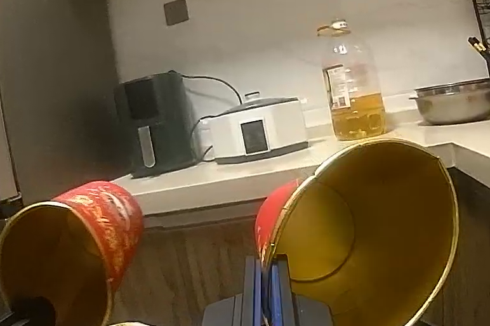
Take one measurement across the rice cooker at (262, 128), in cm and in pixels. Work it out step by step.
Actual size ≈ 25.8 cm
Edges: (211, 137), (304, 122)
Apparent size = √((304 - 211)² + (137 - 122)²) = 94 px
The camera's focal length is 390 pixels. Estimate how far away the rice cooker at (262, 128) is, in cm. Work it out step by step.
Depth = focal length · actual size / apparent size = 390 · 25.8 / 94 = 107.0 cm
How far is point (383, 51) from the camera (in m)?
1.216
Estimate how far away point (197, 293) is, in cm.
85.8
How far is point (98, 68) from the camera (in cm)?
125.5
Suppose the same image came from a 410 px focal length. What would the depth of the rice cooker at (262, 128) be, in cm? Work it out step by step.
Depth = focal length · actual size / apparent size = 410 · 25.8 / 94 = 112.5 cm
